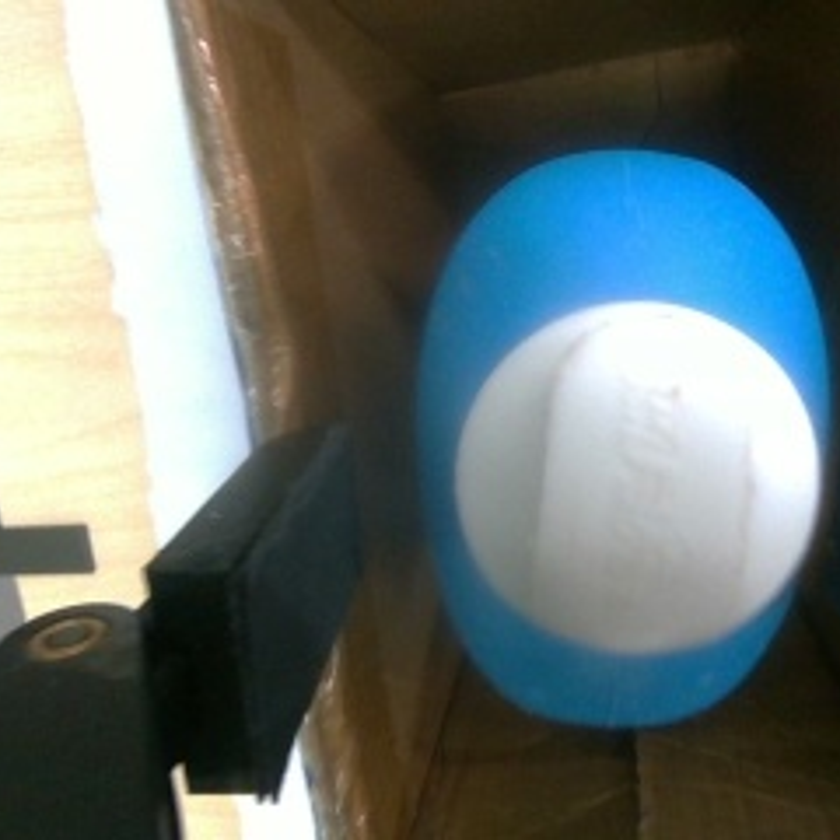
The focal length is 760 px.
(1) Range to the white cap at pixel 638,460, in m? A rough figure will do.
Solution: 0.07 m.
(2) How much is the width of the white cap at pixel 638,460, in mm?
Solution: 32 mm.
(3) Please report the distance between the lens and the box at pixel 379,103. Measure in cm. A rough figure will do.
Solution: 16 cm.
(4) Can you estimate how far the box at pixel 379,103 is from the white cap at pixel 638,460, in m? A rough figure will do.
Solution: 0.13 m.
